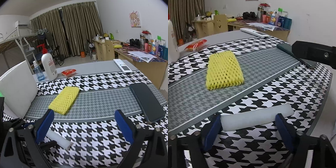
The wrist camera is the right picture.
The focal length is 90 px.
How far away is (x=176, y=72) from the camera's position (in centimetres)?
16.6

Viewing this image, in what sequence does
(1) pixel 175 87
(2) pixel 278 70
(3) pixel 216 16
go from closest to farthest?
(1) pixel 175 87 → (2) pixel 278 70 → (3) pixel 216 16

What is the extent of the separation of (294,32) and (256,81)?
104.8 cm

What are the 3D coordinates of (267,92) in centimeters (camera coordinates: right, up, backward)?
(2.7, -1.4, -15.3)

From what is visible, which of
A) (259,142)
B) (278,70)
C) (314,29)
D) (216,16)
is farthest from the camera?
(216,16)

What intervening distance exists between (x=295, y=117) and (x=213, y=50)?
10.64 inches

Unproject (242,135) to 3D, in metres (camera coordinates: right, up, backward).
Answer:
(-0.011, -0.064, -0.099)

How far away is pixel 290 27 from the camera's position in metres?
0.864

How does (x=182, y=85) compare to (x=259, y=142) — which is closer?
(x=259, y=142)

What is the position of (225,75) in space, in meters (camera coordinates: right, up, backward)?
(-0.045, 0.014, -0.151)

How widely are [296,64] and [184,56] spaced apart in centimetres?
34.2

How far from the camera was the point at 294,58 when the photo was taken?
271mm

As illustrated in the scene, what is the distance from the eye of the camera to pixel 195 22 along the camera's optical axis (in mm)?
1719

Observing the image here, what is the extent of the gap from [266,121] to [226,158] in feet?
0.233

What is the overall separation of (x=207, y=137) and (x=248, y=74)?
0.448 ft

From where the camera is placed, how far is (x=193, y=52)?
0.785ft

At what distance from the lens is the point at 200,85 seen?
145 millimetres

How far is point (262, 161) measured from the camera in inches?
3.01

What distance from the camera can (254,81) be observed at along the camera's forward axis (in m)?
0.169

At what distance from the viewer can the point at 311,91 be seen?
170 mm

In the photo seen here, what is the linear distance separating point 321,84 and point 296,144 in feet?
0.687

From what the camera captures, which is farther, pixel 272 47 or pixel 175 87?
pixel 272 47
